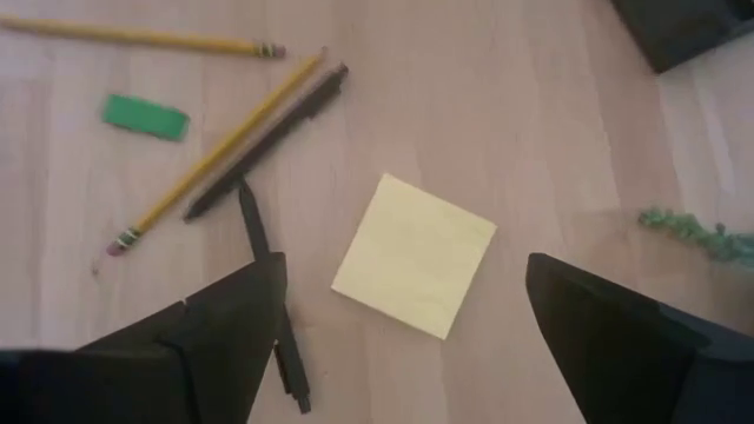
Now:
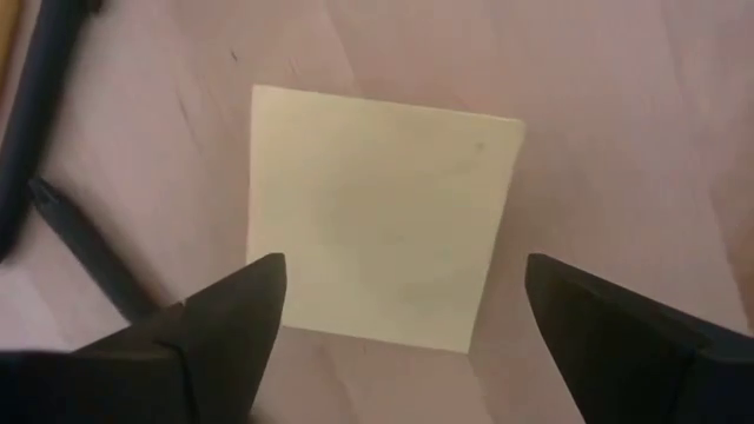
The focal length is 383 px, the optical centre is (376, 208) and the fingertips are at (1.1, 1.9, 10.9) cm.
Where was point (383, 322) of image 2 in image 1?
[405, 308]
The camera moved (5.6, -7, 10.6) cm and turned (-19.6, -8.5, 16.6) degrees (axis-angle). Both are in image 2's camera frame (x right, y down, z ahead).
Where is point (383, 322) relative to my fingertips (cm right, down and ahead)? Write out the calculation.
Match in image 1: (405, 308)
Lens distortion: small
Corrected for the turn = (405, 308) rotated by (19.6, 8.5, -16.6) degrees = (470, 156)
Shift in y = 156 − 322 = -166 px
Pixels from centre = 156 − 208 = -52 px
Depth = (focal length × move down − pixels from centre × move ahead) / shift = (383 × (-7) − (-52) × 10.6) / (-166) = (-2681 − (-551.2)) / (-166) = -2129.8 / (-166) = 12.8 cm
Right of the camera = (x − centre x) × depth / focal length = (383 − 376) × 12.8 / 383 = 0.2 cm
Down from the camera = (y − centre y) × depth / focal length = (322 − 208) × 12.8 / 383 = 3.8 cm
From the fingertips = (right, down, depth) − fingertips = (0.2, 3.8, 12.8) − (1.1, 1.9, 10.9) = (-0.9, 1.9, 1.9) cm
Between the fingers? no
